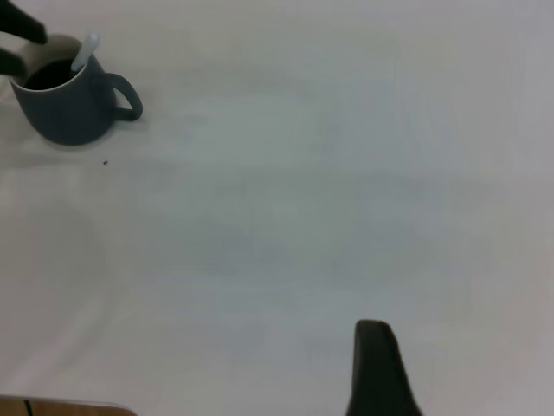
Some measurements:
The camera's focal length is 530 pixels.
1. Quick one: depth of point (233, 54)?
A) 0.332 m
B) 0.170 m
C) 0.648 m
C) 0.648 m
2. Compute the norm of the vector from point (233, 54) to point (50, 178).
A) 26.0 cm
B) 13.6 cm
A) 26.0 cm
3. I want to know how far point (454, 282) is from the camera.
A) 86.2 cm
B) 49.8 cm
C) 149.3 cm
B) 49.8 cm
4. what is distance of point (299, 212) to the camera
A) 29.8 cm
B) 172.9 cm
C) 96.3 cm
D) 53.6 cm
D) 53.6 cm
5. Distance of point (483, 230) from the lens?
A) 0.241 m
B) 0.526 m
B) 0.526 m
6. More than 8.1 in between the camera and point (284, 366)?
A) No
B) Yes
B) Yes
